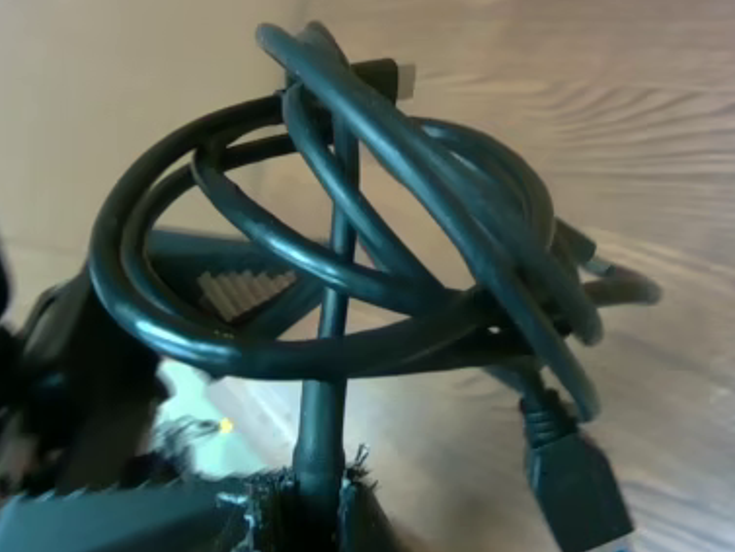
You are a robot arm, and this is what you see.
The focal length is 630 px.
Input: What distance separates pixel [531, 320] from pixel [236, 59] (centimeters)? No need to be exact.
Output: Close to 90 centimeters.
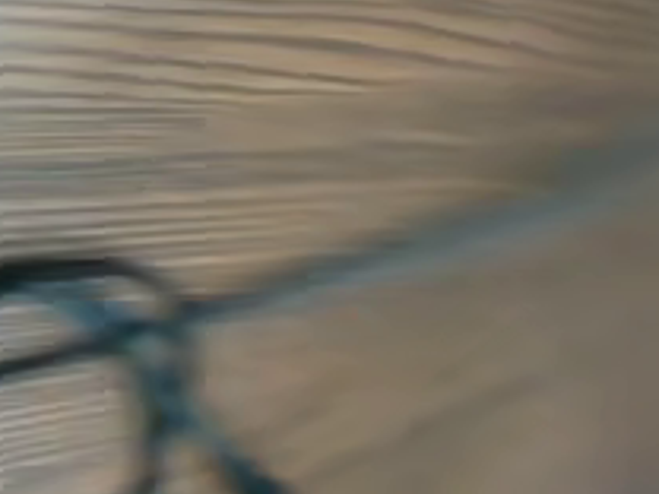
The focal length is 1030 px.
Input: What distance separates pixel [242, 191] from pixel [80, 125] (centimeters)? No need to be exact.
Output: Close to 6 centimeters.
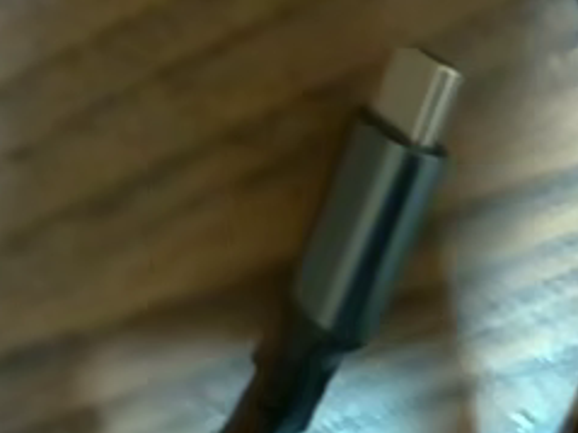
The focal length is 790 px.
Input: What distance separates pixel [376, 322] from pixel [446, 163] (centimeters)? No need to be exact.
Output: Close to 2 centimeters.
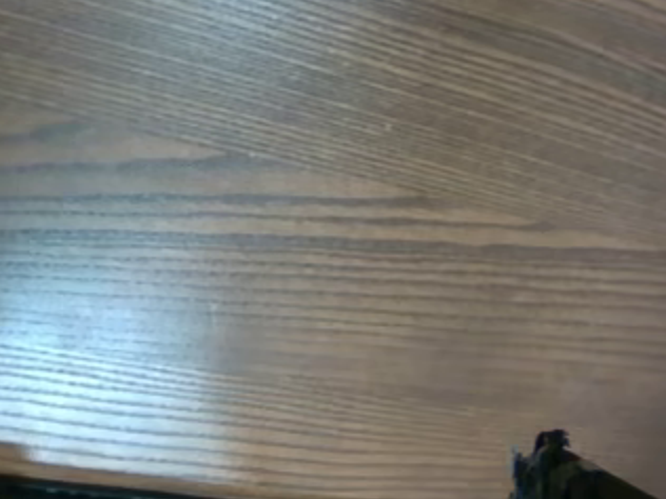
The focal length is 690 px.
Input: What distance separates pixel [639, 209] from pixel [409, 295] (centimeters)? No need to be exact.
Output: Close to 14 centimeters.
